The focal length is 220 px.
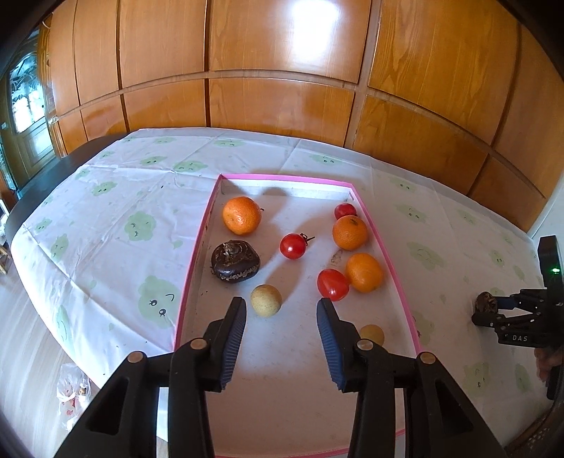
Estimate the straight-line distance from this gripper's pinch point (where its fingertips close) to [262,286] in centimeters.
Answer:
4.6

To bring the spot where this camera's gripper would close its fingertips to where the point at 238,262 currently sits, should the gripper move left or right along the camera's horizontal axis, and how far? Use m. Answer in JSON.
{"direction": "left", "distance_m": 0.036}

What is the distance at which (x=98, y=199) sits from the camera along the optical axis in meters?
0.282

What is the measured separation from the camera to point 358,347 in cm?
7.3

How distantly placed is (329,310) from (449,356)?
0.192 metres

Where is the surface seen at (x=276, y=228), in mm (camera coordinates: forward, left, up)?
(251, 5, 19)

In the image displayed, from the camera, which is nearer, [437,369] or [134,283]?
[437,369]

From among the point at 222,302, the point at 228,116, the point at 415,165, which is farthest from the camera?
the point at 228,116

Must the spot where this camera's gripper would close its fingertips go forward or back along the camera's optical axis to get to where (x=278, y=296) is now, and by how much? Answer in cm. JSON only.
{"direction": "forward", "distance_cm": 4.1}

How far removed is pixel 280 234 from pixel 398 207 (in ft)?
0.723

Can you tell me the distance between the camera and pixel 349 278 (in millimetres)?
196

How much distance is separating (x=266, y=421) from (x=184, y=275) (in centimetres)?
15.4

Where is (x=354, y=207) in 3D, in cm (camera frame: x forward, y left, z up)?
(26.2, -9.4, 4.9)

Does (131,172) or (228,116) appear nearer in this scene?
(131,172)

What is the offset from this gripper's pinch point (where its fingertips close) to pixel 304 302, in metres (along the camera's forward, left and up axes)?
(0.061, -0.022, -0.017)

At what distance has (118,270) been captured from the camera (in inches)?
7.63

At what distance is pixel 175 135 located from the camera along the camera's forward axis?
463 mm

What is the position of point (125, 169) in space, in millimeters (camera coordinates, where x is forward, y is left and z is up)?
(348, 324, 159)

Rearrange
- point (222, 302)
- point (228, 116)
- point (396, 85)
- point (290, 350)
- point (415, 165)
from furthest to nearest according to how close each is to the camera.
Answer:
point (228, 116) → point (415, 165) → point (396, 85) → point (222, 302) → point (290, 350)

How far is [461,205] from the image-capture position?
1.237 feet

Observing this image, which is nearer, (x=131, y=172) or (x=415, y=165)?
(x=131, y=172)

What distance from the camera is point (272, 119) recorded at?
18.63 inches

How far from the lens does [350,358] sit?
0.070 meters

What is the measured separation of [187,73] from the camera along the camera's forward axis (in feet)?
1.332

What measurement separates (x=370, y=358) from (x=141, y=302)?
0.200 m

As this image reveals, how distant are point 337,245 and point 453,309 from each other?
0.587 ft

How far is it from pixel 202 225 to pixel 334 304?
14.9 centimetres
